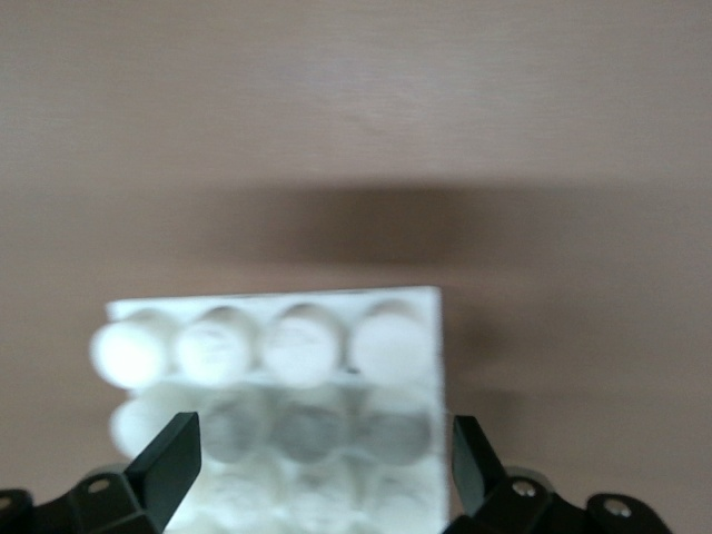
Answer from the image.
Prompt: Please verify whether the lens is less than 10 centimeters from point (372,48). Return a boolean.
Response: False

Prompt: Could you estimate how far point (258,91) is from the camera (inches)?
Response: 6 inches.

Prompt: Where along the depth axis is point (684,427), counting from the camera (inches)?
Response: 6 inches.

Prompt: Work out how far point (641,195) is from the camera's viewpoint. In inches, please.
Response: 5 inches.

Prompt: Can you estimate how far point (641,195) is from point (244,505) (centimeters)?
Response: 17 centimeters.

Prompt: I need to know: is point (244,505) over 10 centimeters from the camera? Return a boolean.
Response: True

